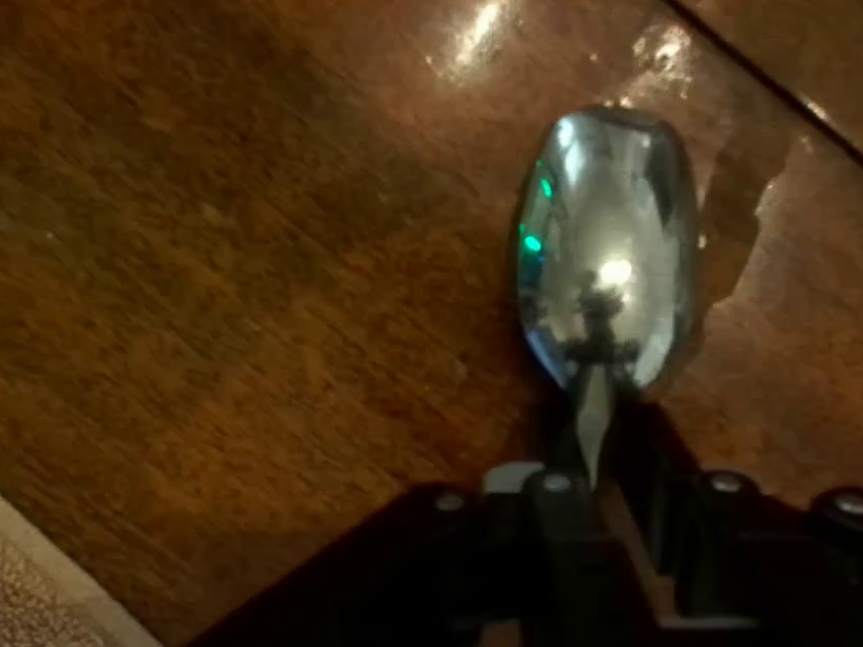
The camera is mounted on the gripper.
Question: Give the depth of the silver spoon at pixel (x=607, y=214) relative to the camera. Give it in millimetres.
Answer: The depth is 152 mm.

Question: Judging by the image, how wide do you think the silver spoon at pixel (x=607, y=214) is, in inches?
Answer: 1.5 in wide.

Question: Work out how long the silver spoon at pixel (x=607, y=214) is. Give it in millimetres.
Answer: It comes to about 64 mm.

